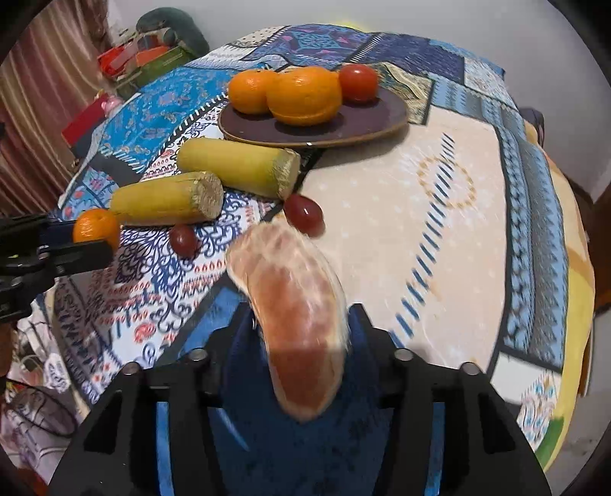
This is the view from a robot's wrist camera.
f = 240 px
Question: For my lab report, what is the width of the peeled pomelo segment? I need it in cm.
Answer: About 4.0 cm.

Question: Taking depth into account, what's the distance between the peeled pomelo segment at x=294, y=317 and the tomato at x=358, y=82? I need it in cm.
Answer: About 23.2 cm.

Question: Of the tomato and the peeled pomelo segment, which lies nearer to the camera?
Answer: The peeled pomelo segment.

